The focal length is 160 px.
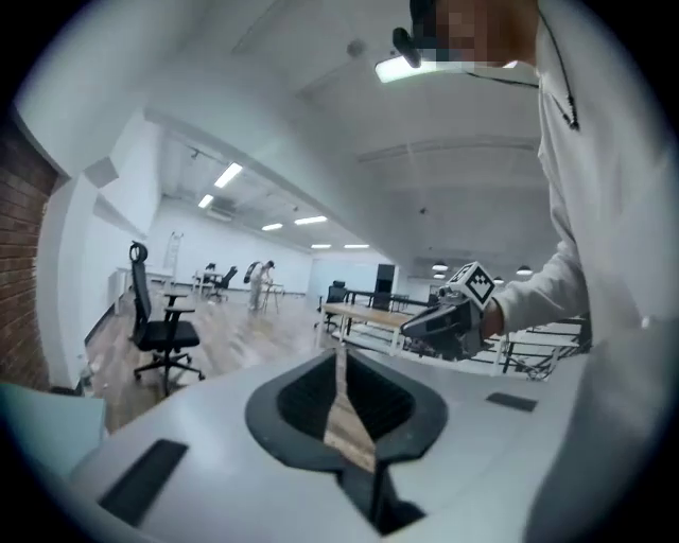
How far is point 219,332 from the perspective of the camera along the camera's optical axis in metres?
2.251

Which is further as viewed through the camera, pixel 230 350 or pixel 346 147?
pixel 346 147

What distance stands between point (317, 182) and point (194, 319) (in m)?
3.290

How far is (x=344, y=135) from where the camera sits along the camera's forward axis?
219.7 cm

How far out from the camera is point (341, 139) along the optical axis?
7.258 feet

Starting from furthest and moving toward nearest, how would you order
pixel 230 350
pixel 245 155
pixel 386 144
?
1. pixel 386 144
2. pixel 230 350
3. pixel 245 155

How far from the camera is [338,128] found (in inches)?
81.55

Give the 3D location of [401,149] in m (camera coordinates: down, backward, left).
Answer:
(-2.121, -2.280, -1.088)

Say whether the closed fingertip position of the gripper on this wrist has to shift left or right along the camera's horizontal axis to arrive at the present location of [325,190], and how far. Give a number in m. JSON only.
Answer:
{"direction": "left", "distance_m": 0.207}

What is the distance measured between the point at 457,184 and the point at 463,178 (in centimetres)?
20.5

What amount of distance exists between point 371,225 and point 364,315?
87.78 inches

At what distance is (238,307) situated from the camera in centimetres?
407.1

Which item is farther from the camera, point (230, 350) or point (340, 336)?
point (340, 336)

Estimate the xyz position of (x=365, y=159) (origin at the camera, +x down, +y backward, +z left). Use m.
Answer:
(-2.161, -2.716, -0.517)

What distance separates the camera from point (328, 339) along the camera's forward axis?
3035 millimetres

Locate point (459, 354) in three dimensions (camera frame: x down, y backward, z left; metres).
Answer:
(0.155, -0.234, -0.223)

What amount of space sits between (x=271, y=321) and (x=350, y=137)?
4062 mm

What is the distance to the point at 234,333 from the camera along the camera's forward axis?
2.398 m

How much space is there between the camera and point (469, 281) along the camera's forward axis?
23.4 cm

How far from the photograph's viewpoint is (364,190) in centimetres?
303.2

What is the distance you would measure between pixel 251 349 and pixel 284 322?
1602 mm

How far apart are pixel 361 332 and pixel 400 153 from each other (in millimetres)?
3582

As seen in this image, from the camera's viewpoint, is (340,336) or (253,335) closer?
(253,335)

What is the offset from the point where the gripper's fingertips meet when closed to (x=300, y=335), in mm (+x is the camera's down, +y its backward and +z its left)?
(1235, -2906, 762)

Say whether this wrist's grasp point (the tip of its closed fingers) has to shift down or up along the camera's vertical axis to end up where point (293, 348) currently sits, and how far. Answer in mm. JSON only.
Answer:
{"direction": "down", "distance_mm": 1197}

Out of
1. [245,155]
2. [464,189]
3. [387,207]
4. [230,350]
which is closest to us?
[245,155]

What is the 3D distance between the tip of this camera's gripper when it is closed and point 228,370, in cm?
207.1
